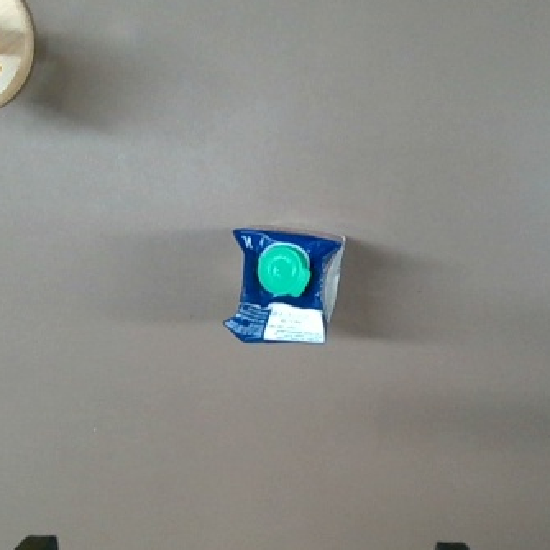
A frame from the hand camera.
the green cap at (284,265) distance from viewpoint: 39 cm
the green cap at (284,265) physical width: 3 cm
